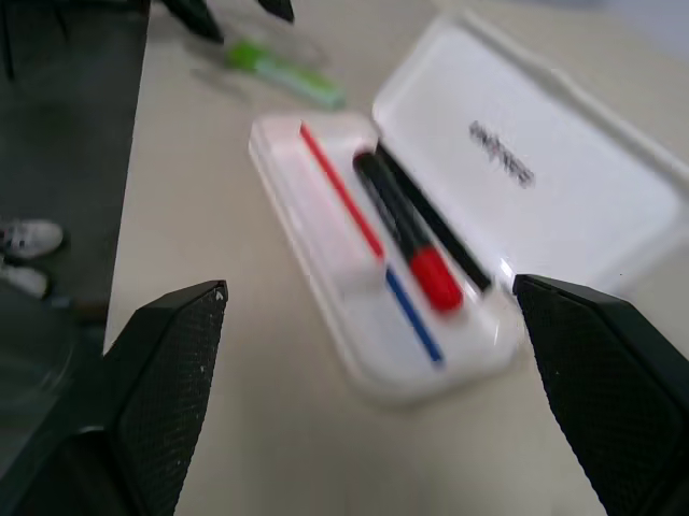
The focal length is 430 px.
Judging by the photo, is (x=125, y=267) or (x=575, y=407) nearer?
(x=575, y=407)

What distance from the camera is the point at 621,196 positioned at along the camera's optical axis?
8.31 inches

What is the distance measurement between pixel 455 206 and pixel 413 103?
0.09m

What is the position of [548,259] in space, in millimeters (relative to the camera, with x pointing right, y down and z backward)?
(118, 1, -237)

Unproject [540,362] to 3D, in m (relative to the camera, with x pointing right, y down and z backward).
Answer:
(0.044, 0.023, -0.091)

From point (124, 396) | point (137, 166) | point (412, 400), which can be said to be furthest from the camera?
point (137, 166)

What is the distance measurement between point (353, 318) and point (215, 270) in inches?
3.14

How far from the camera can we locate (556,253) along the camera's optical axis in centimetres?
23.4

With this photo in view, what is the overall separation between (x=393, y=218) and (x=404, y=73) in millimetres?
128

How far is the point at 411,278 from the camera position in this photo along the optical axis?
24.6 centimetres

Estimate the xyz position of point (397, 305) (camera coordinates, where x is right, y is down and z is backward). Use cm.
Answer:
(3.2, 2.6, -23.1)

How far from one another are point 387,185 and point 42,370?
38.1 centimetres

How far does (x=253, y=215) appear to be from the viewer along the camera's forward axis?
0.877 feet

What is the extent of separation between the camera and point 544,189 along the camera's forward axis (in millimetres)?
239

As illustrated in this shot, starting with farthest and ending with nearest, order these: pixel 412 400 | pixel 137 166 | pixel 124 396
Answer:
1. pixel 137 166
2. pixel 412 400
3. pixel 124 396

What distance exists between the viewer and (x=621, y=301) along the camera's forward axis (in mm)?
74

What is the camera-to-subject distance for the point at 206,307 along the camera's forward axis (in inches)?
3.49

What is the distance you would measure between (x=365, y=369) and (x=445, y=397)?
0.04m

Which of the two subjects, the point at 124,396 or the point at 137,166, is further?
the point at 137,166

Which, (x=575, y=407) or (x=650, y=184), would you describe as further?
(x=650, y=184)

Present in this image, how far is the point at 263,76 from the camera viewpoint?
1.241 feet

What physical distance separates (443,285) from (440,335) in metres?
0.03

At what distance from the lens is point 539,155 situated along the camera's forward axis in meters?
0.24
